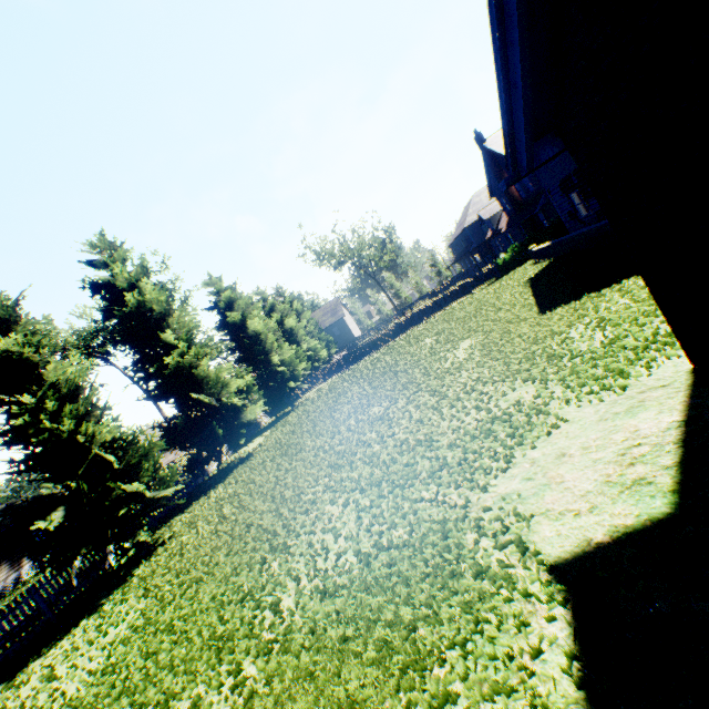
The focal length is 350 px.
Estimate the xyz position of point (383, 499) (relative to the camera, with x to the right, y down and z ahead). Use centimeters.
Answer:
(48, 237, 580)

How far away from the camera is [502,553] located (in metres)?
3.50

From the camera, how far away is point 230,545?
798 centimetres

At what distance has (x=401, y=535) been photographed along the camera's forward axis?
4.65 meters

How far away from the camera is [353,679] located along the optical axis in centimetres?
310

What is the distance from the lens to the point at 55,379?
11398 mm

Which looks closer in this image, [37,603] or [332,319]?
[37,603]

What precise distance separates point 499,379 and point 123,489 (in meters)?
11.5

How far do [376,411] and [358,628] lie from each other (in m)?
8.11

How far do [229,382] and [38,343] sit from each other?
8.29m

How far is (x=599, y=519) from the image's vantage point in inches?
127

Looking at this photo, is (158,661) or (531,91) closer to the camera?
(531,91)

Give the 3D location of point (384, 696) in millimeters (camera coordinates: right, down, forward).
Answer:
(246, 2757, 2859)

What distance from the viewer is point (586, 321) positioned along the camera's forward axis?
7.97 m

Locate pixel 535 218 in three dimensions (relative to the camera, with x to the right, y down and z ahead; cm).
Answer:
(1724, -1292, 3375)

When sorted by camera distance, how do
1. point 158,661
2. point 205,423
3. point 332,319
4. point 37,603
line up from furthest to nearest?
point 332,319 > point 205,423 > point 37,603 > point 158,661

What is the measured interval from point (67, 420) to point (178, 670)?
9082mm

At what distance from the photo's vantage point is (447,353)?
13.4 meters

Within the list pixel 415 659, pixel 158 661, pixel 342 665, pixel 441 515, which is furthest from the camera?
pixel 158 661

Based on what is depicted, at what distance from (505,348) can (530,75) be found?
6921mm

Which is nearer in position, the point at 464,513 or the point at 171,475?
the point at 464,513

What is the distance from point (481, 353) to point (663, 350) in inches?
208

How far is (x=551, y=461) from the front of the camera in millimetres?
4328
